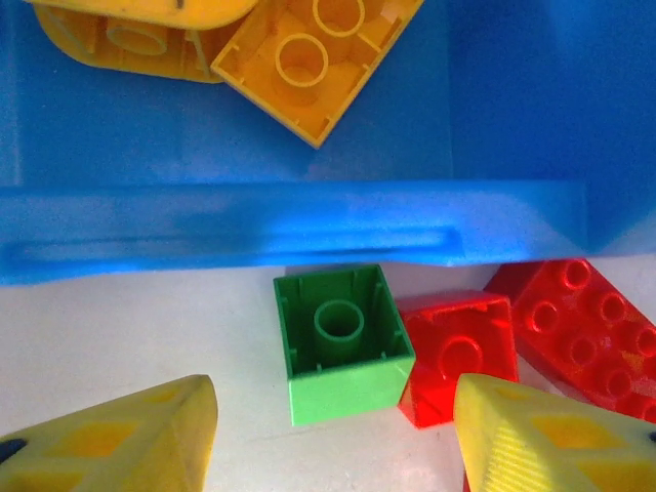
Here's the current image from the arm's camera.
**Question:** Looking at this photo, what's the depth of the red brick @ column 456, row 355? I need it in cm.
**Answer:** 11.0 cm.

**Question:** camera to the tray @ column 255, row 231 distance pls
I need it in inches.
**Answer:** 2.6 in.

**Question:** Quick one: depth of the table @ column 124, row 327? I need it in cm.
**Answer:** 11.5 cm.

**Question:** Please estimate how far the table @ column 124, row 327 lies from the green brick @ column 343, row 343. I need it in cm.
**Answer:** 6.4 cm.

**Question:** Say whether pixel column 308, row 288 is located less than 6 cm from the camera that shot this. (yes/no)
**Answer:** No.

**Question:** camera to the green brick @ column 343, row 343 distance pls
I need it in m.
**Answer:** 0.103 m.

